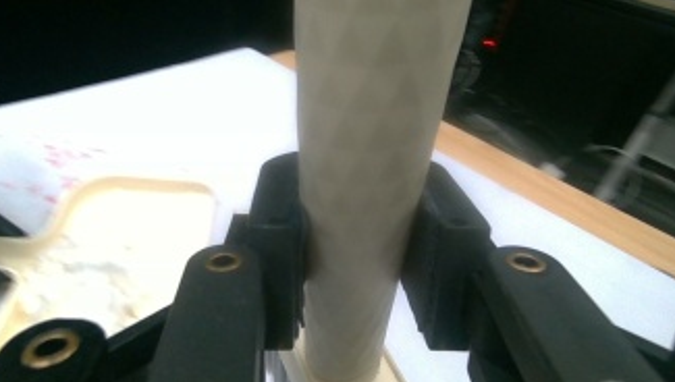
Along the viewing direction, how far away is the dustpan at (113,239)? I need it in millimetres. 319 millimeters
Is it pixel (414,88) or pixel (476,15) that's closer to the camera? pixel (414,88)
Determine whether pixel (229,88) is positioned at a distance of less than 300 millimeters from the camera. no
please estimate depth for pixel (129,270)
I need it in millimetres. 301 millimeters
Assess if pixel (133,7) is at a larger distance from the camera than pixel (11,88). yes
